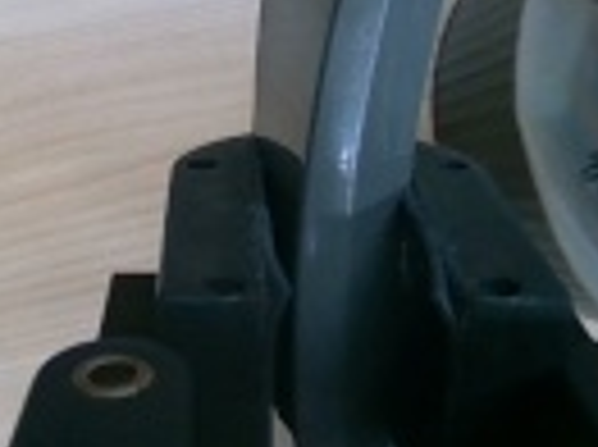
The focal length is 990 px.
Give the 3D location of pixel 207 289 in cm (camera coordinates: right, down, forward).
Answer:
(-0.8, 0.5, 8.0)

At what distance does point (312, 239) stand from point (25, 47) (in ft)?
1.11

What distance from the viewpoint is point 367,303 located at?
0.09 metres

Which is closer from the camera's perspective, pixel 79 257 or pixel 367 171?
pixel 367 171

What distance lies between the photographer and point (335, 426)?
0.09 meters

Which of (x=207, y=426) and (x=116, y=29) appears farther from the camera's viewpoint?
(x=116, y=29)

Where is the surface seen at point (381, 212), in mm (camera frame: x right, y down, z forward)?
(7, -1, 91)

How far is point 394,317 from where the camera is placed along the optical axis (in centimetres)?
9.4

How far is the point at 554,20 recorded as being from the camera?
1.049 feet

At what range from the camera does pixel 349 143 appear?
3.47 inches

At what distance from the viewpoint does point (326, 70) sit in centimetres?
8.6

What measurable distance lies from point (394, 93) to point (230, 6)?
34.8cm

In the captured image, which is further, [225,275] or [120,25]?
[120,25]

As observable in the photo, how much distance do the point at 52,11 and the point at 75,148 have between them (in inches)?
2.29

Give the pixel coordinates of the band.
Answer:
[349, 189]

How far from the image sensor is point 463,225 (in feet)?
0.29

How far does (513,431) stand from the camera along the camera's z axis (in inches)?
3.22
